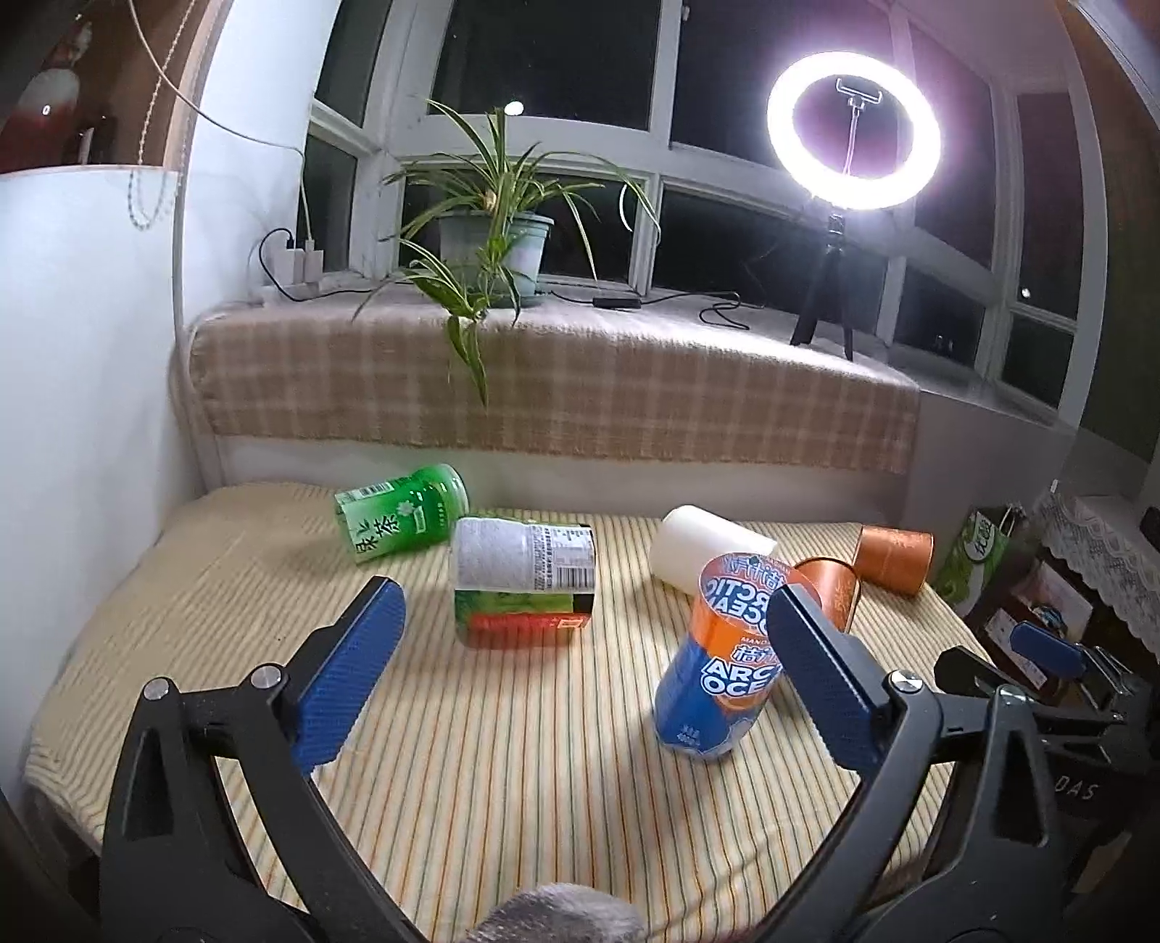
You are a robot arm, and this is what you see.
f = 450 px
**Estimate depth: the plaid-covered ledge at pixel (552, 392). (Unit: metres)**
Somewhere near 0.438 m.

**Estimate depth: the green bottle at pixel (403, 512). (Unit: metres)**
Somewhere near 0.361 m.

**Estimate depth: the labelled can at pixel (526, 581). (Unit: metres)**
Somewhere near 0.281 m.

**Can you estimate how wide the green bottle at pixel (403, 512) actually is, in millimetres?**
Around 67 mm across.

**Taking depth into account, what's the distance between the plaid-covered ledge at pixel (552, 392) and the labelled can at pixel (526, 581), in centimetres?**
21.4 cm or so.

